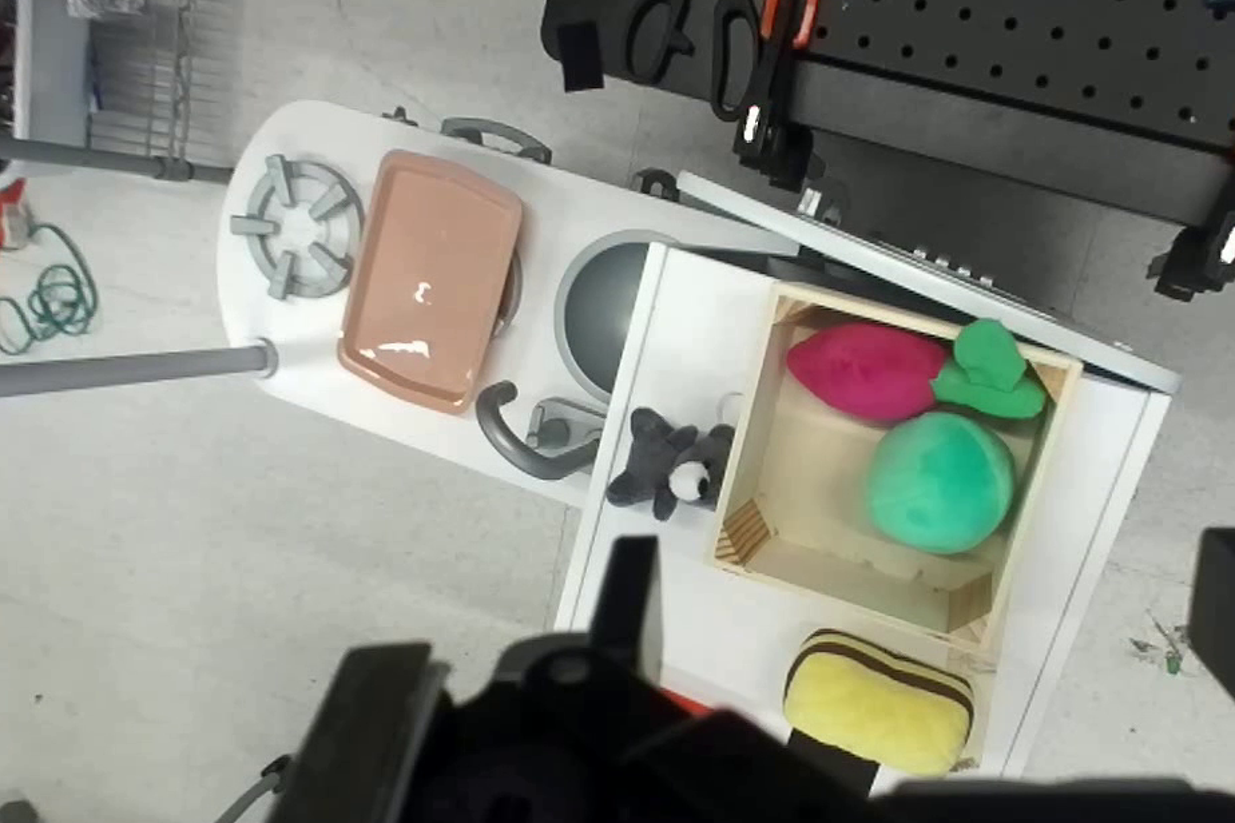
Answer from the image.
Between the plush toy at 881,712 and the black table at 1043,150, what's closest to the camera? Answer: The plush toy is closest.
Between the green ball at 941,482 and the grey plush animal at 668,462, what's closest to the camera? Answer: The green ball is closest.
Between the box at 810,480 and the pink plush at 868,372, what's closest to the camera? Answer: The pink plush is closest.
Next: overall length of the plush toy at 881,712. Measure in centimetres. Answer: Around 8.9 cm long.
